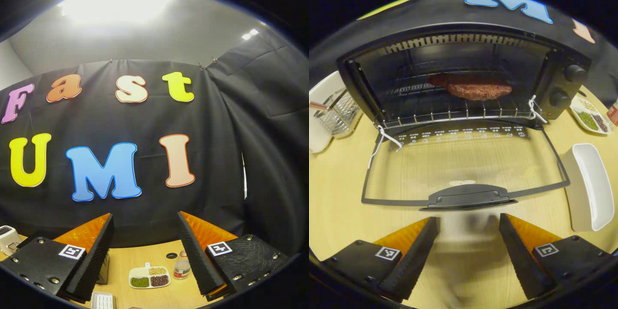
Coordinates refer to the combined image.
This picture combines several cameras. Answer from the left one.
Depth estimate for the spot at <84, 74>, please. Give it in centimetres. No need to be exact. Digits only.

63

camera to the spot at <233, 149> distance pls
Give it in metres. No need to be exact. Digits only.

0.68

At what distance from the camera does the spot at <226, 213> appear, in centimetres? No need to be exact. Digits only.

63

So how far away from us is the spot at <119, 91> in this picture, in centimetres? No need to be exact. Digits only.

66

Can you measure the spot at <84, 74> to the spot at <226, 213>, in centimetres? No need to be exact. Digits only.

127

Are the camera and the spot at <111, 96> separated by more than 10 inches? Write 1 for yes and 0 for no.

1

